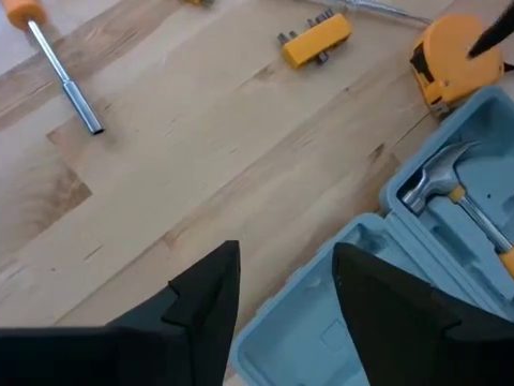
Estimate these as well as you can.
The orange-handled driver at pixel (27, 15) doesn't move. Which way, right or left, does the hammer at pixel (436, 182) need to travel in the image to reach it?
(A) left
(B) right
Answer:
A
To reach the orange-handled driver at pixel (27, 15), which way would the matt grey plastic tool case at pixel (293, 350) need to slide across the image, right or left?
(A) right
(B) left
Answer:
B
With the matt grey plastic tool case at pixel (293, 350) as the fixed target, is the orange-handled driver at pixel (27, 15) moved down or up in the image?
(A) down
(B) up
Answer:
A
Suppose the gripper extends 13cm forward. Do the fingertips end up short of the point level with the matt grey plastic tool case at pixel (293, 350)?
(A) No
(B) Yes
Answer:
A
